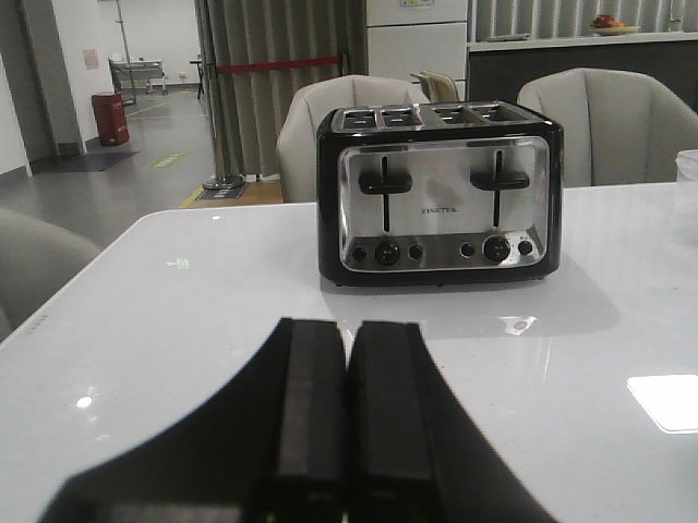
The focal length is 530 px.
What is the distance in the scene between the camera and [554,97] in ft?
4.787

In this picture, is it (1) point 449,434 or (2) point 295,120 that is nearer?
(1) point 449,434

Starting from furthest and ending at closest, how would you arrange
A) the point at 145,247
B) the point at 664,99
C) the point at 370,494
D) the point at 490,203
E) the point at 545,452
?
1. the point at 664,99
2. the point at 145,247
3. the point at 490,203
4. the point at 545,452
5. the point at 370,494

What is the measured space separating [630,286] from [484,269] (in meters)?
0.156

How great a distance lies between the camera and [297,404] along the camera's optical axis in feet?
0.283

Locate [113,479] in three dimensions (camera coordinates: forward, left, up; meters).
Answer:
(0.062, 0.027, -0.028)

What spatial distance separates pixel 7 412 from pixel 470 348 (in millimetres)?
384

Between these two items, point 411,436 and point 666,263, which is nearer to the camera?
point 411,436

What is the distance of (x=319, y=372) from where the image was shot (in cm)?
9.8

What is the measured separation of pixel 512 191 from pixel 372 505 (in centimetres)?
51.0

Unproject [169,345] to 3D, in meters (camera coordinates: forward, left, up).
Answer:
(0.508, 0.170, -0.103)

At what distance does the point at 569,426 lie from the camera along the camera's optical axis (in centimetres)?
37.7

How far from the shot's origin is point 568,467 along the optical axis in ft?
1.121

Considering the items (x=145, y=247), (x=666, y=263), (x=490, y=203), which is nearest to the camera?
(x=490, y=203)

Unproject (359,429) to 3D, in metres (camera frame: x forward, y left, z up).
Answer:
(0.080, -0.001, -0.029)

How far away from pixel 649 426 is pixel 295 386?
1.217ft

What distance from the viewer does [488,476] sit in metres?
0.071

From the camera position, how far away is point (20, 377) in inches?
18.59

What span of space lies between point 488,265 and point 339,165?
188mm

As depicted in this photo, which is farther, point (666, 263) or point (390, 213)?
point (666, 263)

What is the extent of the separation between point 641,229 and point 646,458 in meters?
0.456

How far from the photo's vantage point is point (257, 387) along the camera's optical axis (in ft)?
0.289

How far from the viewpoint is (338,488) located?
0.072m
